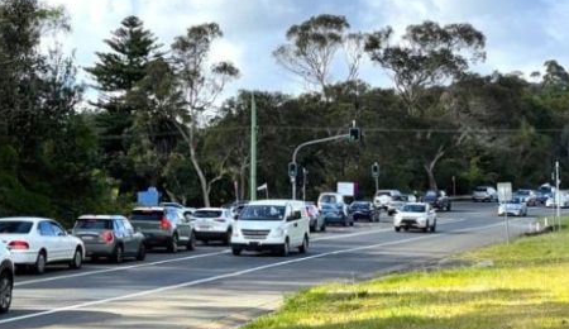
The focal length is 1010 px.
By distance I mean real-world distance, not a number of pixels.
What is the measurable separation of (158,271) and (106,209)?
2138cm

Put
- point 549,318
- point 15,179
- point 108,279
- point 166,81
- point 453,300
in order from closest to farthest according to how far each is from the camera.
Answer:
point 549,318 < point 453,300 < point 108,279 < point 15,179 < point 166,81

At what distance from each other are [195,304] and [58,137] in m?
28.7

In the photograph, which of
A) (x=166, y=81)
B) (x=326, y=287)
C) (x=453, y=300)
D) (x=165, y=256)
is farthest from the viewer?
(x=166, y=81)

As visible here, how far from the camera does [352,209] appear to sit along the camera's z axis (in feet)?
220

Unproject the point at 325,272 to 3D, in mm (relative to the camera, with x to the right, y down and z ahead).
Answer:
(1069, 2833, 26592)

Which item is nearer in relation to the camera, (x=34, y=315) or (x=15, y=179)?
(x=34, y=315)

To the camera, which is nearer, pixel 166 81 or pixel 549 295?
pixel 549 295

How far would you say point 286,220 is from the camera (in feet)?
110

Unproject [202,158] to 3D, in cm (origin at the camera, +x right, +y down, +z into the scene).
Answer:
(-623, -43, 7675)

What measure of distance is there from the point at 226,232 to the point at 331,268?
14716 mm

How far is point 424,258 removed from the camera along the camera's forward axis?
3235 cm

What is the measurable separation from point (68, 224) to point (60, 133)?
14.1ft

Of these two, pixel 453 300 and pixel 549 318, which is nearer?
pixel 549 318

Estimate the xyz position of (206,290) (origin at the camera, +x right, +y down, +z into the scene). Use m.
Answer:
(-1.68, 2.71, 21.68)

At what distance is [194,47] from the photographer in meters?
74.0

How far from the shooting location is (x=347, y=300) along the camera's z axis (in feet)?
56.7

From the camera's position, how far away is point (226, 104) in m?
77.0

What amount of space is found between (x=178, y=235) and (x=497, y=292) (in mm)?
21038

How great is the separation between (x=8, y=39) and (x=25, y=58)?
3.19 m

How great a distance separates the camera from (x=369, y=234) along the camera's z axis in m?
50.9

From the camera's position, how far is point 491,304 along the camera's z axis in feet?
51.5

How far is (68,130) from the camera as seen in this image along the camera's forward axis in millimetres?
46199
